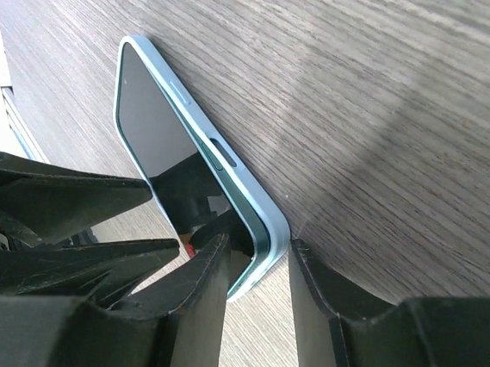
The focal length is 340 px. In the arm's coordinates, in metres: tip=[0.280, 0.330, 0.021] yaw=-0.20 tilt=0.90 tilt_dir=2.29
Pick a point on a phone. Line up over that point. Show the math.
Phone: at (208, 195)
Where the gripper would land: (259, 246)
Gap right in the picture: about -0.039 m
Gap up in the picture: about 0.013 m
Picture right, in the arm's axes = (cos(yaw), sin(yaw)) = (cos(-0.20), sin(-0.20)) = (0.980, -0.199)
Picture up, in the arm's axes = (-sin(yaw), cos(yaw)) = (0.199, 0.980)
Move = gap right * picture right + gap up * picture up = -0.039 * (0.980, -0.199) + 0.013 * (0.199, 0.980) = (-0.036, 0.021) m
New position = tip + move = (0.280, 0.330) + (-0.036, 0.021) = (0.244, 0.351) m
Distance to move = sqrt((-0.036)^2 + 0.021^2) = 0.042 m
Lined up before moving (within 0.02 m)? 0.042 >= 0.02, so no
